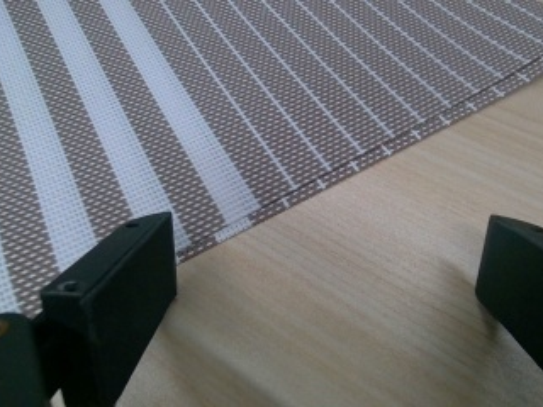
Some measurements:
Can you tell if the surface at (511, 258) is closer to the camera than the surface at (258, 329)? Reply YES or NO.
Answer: YES
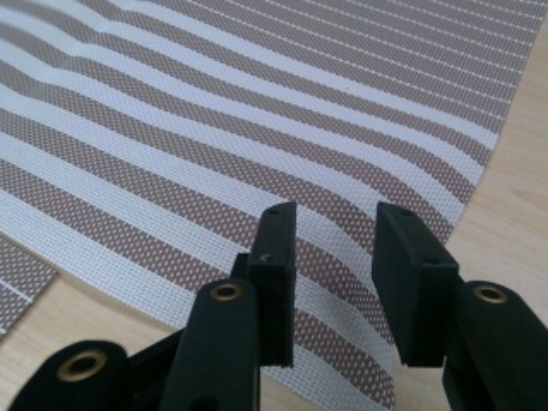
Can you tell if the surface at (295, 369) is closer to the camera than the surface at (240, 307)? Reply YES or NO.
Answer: NO
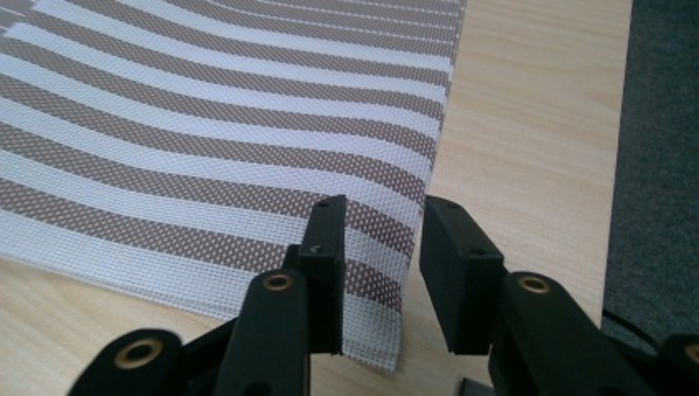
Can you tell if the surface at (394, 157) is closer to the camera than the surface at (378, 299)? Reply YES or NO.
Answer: NO
